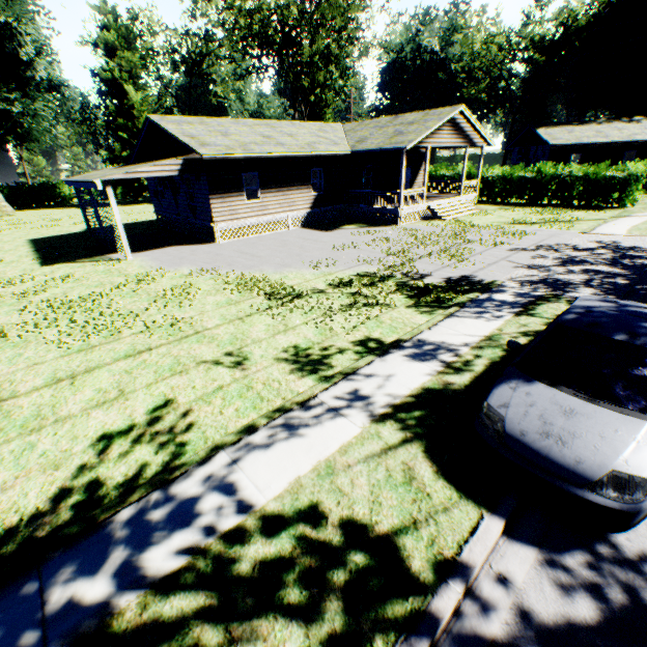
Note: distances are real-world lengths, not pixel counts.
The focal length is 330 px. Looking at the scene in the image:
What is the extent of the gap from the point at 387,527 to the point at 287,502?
4.01 ft

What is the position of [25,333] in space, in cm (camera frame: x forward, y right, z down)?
(908, -823, 27)

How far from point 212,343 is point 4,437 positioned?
12.9ft

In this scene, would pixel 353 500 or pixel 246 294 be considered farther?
pixel 246 294

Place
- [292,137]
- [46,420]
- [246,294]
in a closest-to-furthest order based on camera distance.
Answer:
[46,420] < [246,294] < [292,137]

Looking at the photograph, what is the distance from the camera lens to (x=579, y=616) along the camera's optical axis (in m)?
3.13

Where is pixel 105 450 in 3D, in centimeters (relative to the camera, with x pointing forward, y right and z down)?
(515, -340, 198)

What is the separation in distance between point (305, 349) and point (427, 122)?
19385 millimetres

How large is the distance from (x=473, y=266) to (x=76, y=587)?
44.2ft

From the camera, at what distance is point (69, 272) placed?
1456 centimetres

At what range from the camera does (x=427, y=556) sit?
3531 millimetres

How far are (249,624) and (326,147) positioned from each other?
73.5 feet

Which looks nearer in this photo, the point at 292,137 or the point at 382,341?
the point at 382,341

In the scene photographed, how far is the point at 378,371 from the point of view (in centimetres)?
661

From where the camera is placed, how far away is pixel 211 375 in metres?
6.88

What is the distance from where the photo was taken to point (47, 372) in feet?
23.7

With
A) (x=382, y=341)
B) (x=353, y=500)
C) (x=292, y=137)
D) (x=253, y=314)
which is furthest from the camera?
(x=292, y=137)

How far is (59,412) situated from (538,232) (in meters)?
21.0

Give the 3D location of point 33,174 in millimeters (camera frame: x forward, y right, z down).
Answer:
(76336, -67538, -34692)

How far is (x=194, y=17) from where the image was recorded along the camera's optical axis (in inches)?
1968

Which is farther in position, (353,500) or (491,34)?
(491,34)

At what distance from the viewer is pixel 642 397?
4.00 meters

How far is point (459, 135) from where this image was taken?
74.0 ft
